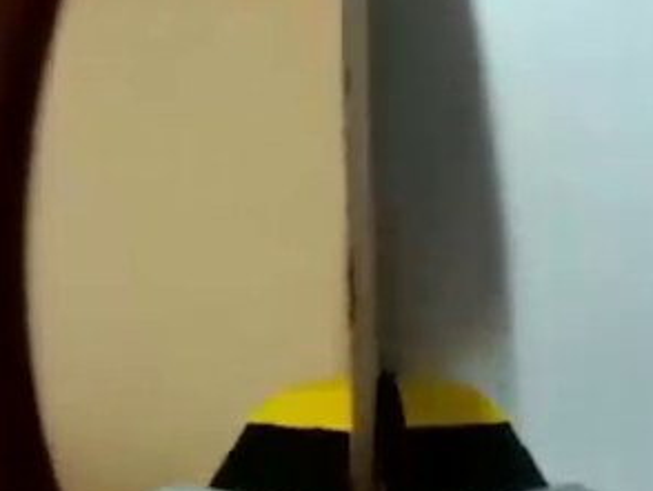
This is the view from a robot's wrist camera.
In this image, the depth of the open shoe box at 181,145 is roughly 14.1 centimetres.
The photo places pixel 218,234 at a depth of 13.8 centimetres.
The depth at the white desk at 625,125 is 12.1 centimetres.
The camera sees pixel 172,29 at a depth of 14.4 centimetres.
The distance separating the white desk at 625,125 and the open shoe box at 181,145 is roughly 14.1 centimetres.
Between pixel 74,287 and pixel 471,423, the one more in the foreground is pixel 471,423.
